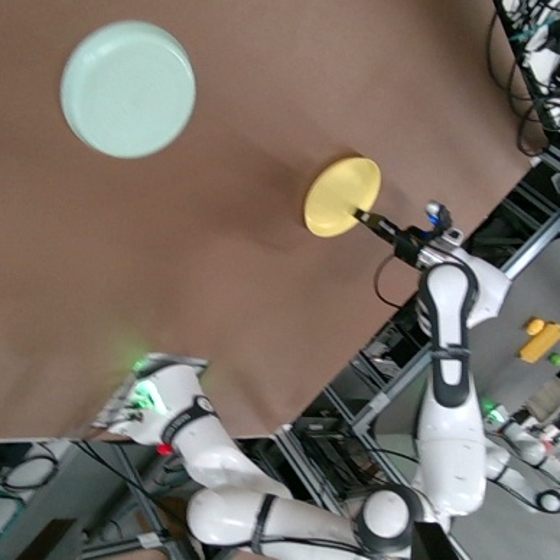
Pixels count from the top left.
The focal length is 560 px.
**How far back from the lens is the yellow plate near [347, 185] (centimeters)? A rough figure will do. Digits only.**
112

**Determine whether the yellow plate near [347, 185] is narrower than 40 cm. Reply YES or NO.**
YES

